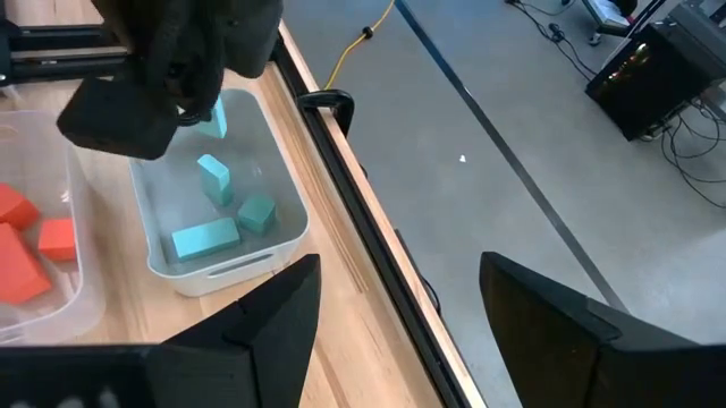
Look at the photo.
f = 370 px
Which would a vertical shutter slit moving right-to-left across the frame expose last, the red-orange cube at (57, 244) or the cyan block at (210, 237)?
the red-orange cube
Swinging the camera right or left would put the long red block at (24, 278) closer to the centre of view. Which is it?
left
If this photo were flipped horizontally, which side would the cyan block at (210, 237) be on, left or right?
right
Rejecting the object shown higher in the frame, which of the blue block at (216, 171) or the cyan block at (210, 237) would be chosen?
the cyan block
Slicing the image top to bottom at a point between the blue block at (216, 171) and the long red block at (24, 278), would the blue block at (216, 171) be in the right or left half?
right
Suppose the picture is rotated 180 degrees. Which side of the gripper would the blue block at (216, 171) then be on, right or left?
right
